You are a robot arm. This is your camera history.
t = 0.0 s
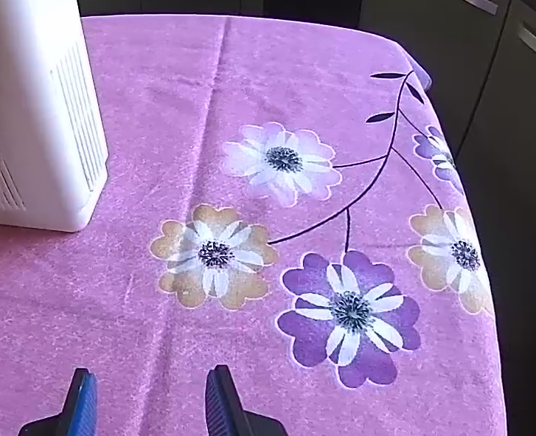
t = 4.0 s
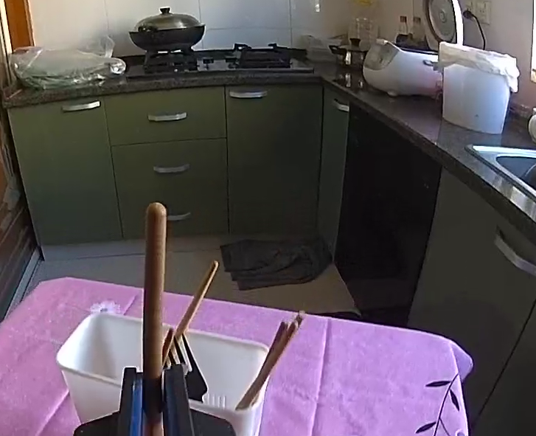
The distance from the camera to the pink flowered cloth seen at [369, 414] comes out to 44.5 centimeters.
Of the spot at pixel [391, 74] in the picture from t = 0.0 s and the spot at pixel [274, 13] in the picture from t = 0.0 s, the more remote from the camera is the spot at pixel [274, 13] in the picture from t = 0.0 s.
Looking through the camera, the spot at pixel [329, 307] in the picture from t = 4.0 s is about 176.0 centimeters away.
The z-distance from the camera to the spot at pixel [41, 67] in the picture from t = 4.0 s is 162.2 centimeters.
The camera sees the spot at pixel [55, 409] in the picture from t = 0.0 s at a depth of 16.4 centimeters.
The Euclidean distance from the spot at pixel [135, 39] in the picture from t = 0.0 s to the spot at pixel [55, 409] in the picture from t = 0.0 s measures 33.0 centimeters.
